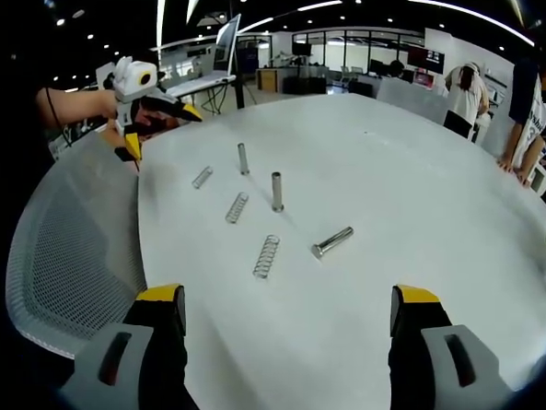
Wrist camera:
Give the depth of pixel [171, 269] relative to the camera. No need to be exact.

Approx. 0.20 m

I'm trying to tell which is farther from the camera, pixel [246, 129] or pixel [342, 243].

Pixel [246, 129]

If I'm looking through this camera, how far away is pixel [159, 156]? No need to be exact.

Approx. 0.46 m

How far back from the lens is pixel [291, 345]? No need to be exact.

Approx. 0.14 m

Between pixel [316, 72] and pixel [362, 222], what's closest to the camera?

Pixel [362, 222]

